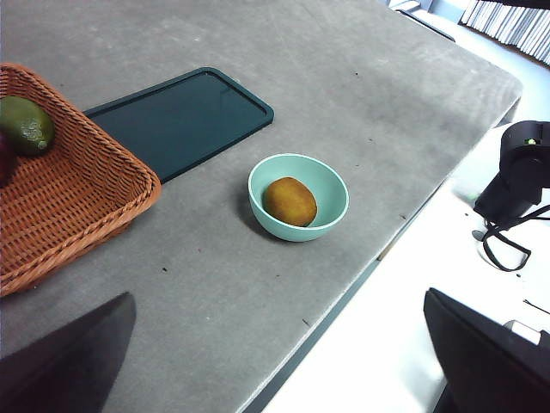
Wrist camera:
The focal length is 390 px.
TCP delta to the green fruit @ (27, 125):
left 0.28 m, up 0.00 m and forward 0.33 m
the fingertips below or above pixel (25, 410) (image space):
above
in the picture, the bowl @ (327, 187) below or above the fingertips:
above
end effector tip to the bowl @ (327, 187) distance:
0.38 m
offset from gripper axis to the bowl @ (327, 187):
right 0.06 m and down 0.08 m
